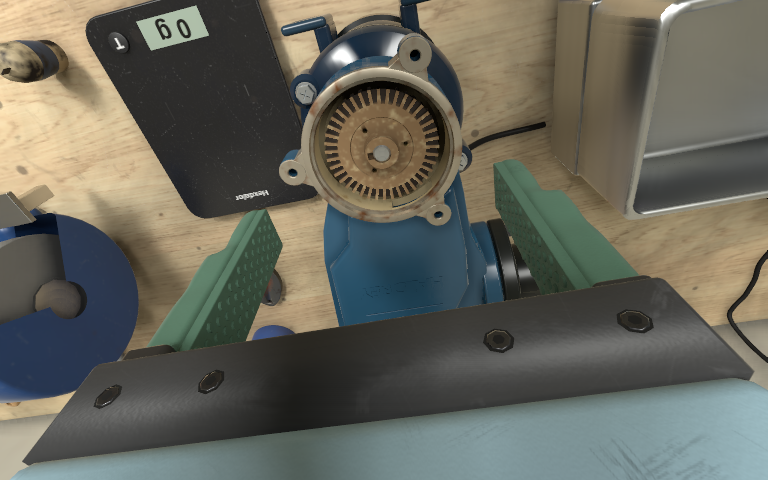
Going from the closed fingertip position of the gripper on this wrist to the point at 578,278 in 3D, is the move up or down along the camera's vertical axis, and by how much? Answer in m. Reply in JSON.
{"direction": "down", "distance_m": 0.023}

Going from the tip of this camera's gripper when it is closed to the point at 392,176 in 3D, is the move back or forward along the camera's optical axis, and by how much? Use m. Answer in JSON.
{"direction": "forward", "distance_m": 0.067}

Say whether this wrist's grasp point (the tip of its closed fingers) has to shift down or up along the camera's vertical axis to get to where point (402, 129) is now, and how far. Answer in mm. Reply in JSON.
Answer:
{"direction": "up", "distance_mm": 48}

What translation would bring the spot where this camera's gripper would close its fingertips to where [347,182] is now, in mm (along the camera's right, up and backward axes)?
(-21, 22, -72)

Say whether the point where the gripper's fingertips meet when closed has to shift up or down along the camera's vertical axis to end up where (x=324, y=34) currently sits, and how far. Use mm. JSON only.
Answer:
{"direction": "up", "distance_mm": 136}

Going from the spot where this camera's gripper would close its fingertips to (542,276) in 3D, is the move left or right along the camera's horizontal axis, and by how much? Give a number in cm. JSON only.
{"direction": "right", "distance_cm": 4.6}

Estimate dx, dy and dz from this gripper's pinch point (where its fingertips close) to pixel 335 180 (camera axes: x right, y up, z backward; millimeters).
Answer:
(-29, 24, -78)

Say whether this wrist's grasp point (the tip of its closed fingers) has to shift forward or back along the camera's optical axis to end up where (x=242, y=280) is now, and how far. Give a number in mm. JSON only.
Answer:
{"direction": "back", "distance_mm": 29}

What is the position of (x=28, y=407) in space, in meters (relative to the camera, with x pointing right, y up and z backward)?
(-0.709, -0.334, -0.719)

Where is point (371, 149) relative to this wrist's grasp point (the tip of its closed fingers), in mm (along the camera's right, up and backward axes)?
(-6, 37, -49)

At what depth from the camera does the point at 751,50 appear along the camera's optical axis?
292 millimetres

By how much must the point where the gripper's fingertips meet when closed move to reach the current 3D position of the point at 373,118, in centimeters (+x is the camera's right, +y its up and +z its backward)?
(-0.4, 5.3, -4.7)

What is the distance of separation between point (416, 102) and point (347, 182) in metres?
0.063

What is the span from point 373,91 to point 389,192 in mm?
61

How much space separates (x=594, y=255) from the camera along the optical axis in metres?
0.087

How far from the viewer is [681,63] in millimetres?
297

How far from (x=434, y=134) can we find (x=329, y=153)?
0.202ft

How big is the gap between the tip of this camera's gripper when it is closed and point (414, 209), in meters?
0.073

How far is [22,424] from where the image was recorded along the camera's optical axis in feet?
2.394

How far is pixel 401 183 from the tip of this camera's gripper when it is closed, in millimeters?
73
